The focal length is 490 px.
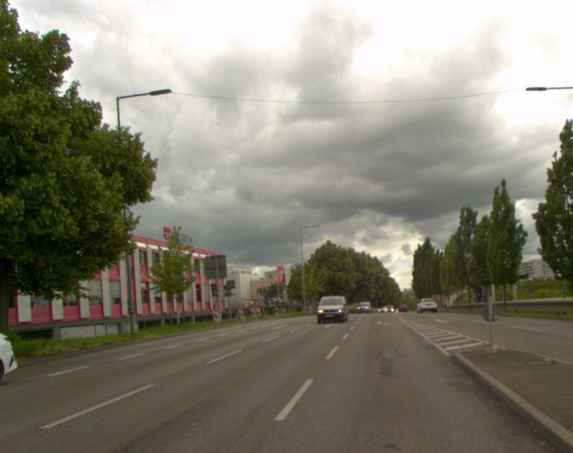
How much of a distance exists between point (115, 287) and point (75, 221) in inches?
1076

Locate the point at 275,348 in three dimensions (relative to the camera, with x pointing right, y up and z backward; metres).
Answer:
(-0.24, -4.09, -16.38)

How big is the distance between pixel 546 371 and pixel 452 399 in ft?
8.22

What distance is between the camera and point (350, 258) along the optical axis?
247ft

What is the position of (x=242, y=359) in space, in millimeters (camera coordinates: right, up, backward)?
(-1121, -3740, -13873)

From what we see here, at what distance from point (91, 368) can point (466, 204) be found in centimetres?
4078

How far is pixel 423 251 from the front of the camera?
240ft

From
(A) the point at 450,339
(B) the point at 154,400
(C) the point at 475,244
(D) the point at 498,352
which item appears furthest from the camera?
(C) the point at 475,244

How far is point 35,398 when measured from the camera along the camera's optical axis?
9.54 metres

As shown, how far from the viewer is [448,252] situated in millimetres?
52004

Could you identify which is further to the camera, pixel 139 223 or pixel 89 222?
pixel 139 223

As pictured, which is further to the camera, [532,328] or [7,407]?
[532,328]

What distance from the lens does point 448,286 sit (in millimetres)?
55766

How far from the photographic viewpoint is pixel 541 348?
12259mm

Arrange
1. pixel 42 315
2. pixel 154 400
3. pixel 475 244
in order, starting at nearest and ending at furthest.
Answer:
pixel 154 400 < pixel 42 315 < pixel 475 244

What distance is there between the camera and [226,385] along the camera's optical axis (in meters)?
9.51

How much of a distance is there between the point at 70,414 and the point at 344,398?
426 centimetres

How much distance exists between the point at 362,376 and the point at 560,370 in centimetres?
385

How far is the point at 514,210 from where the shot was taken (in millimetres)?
35215

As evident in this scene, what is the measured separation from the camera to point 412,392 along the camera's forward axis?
7.71 metres

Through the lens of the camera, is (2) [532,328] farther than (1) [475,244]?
No

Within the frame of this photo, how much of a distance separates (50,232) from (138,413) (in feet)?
31.2

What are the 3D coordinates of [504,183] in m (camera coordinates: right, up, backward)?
(16.59, 3.30, -35.59)
